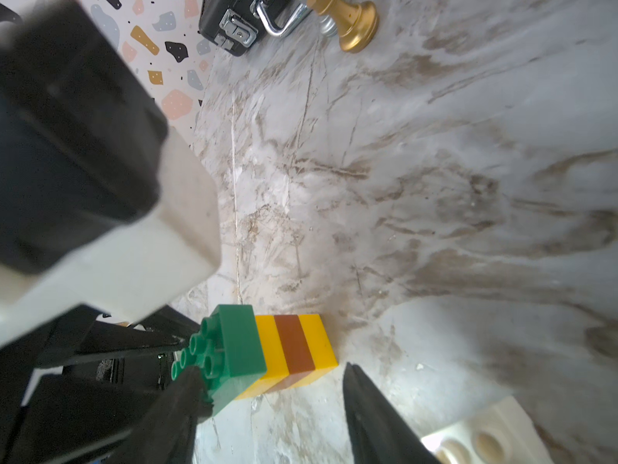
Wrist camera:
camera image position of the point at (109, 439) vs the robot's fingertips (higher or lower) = lower
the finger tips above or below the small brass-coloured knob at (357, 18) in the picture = below
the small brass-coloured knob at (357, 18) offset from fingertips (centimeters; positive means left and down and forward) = (-5.3, -12.7, 14.6)
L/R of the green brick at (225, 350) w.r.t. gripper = left
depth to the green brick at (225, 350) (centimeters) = 11.6
